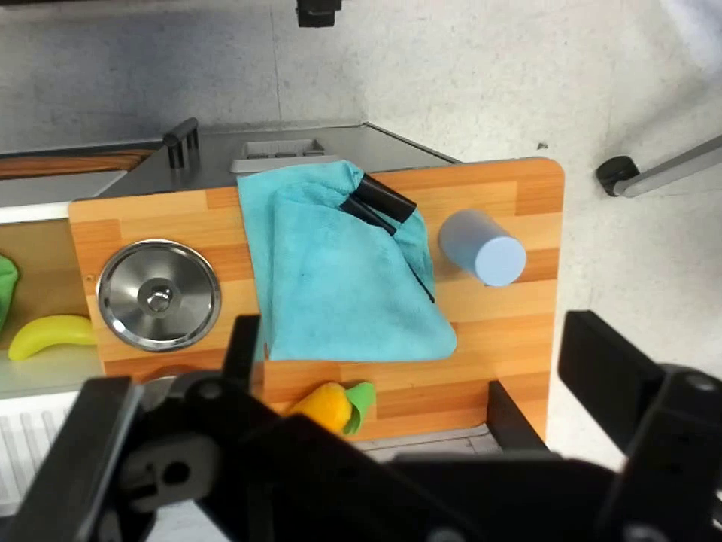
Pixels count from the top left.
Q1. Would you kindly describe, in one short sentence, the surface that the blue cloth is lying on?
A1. It is lying on a wooden board with a striped, light brown pattern.

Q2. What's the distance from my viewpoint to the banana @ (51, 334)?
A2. 20.3 inches

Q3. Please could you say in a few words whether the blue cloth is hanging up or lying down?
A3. Lying down, loosely folded

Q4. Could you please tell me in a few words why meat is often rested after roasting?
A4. To keep its juices in

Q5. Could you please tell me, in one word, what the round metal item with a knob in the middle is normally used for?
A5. Covering

